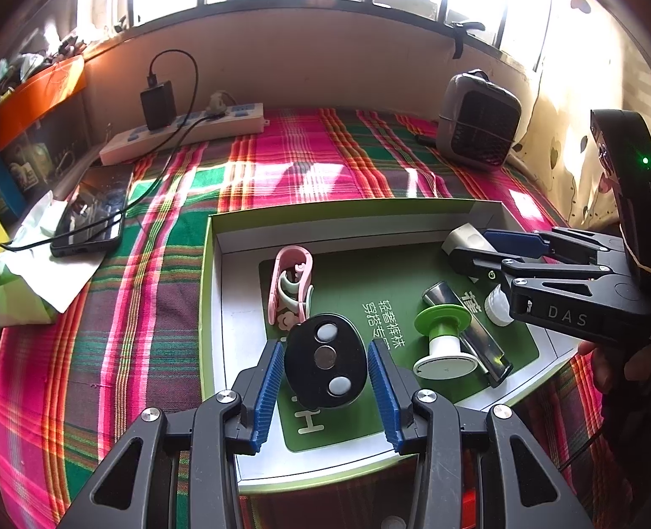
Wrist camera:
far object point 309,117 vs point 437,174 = Point 309,117
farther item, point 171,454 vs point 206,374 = Point 206,374
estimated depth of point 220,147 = 281 millimeters
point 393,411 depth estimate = 72 millimeters
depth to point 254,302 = 151 millimeters
